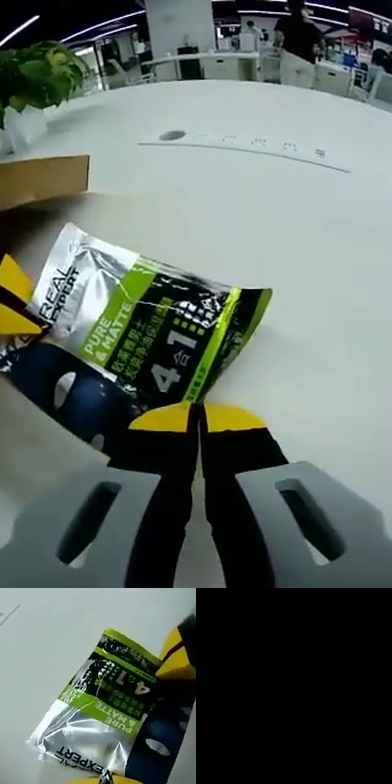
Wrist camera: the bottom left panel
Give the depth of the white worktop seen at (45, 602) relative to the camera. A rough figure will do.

Along the camera's viewing axis, the white worktop seen at (45, 602) is 11 inches out.

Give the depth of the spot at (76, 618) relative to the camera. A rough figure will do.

Along the camera's viewing axis, the spot at (76, 618) is 9 inches out.

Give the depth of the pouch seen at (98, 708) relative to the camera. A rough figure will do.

Along the camera's viewing axis, the pouch seen at (98, 708) is 6 inches out.

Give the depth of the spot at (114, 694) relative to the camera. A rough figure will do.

Along the camera's viewing axis, the spot at (114, 694) is 6 inches out.

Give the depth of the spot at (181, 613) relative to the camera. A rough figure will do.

Along the camera's viewing axis, the spot at (181, 613) is 9 inches out.

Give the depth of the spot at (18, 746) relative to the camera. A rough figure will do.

Along the camera's viewing axis, the spot at (18, 746) is 6 inches out.

